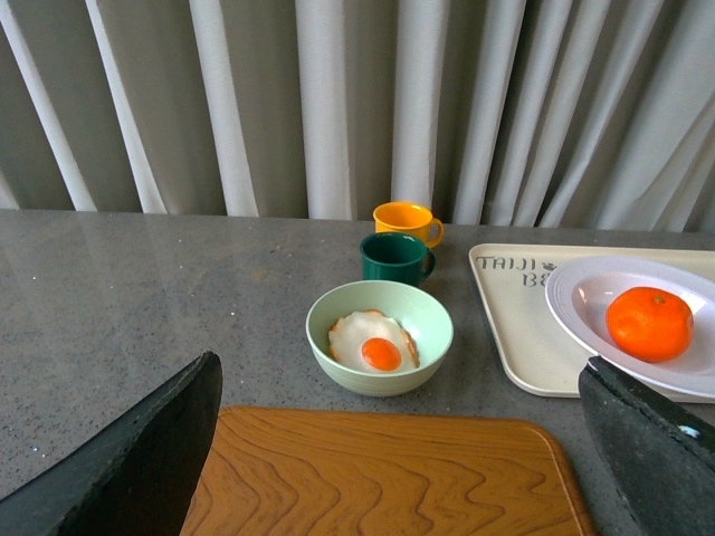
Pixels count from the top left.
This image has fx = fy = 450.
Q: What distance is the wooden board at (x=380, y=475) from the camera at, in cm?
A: 31.4 cm
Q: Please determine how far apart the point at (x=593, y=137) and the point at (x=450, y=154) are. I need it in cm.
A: 19.0 cm
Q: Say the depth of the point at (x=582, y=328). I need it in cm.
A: 43.8 cm
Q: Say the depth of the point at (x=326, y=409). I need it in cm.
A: 37.6 cm
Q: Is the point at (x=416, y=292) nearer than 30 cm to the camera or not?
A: Nope
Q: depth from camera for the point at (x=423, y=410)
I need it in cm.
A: 37.6 cm
